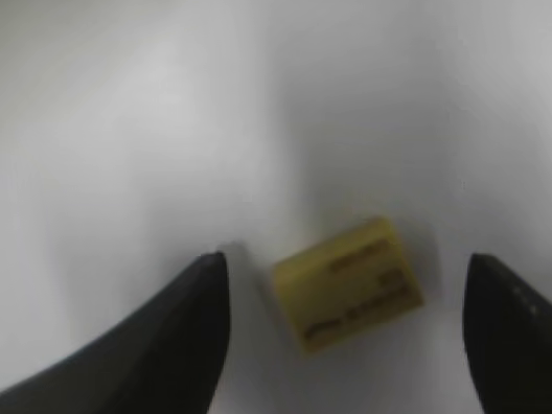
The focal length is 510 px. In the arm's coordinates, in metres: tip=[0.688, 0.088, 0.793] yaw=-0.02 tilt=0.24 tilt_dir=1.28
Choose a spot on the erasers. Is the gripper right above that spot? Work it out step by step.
Erasers: at (348, 283)
Where the gripper would land: (343, 285)
Offset right in the image ≈ 0.001 m
Offset up in the image ≈ 0.000 m
Image right, in the arm's axes = (cos(yaw), sin(yaw)) = (cos(-0.02), sin(-0.02)) = (1.000, -0.020)
Image up, in the arm's axes = (-sin(yaw), cos(yaw)) = (0.020, 1.000)
Move = offset right × image right + offset up × image up = 0.001 × (1.000, -0.020) + 0.000 × (0.020, 1.000) = (0.001, 0.000) m
Target = tip + move = (0.688, 0.088) + (0.001, 0.000) = (0.689, 0.088) m
Distance to move = √(0.001² + 0.000²) = 0.001 m
Lined up (within 0.02 m)? 0.001 < 0.02, so yes
